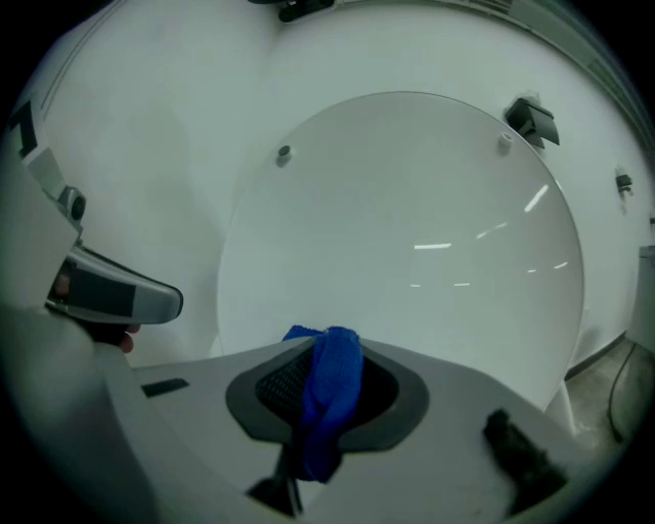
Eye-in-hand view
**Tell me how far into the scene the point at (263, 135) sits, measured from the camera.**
445 mm from the camera.

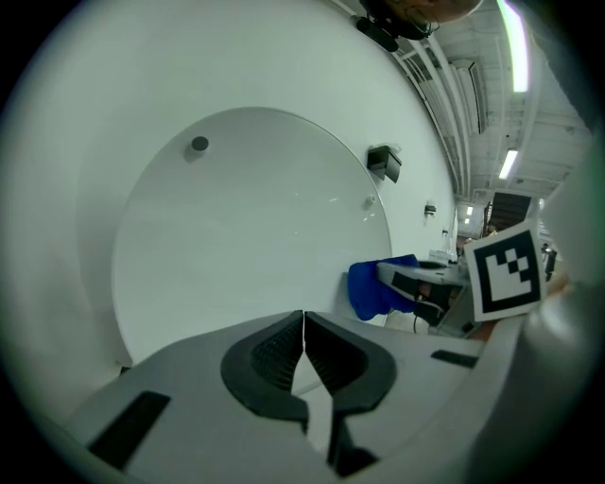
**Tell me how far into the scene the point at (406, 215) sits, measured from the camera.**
936 mm from the camera.

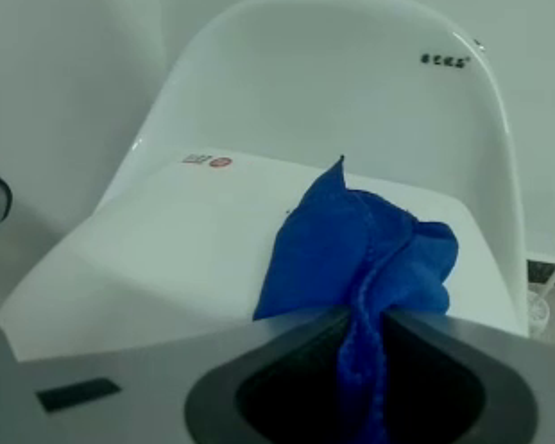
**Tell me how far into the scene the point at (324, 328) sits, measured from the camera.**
93 mm from the camera.

